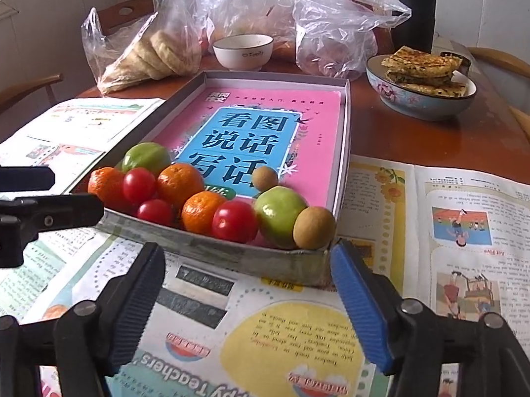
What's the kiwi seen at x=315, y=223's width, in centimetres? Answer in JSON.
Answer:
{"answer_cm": 2.5}
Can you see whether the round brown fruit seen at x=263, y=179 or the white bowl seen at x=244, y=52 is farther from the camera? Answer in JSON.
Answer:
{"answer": "white bowl"}
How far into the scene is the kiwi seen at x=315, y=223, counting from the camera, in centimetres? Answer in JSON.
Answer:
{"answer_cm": 17.3}
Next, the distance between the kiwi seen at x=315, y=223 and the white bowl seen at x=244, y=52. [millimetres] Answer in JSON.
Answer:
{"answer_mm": 404}
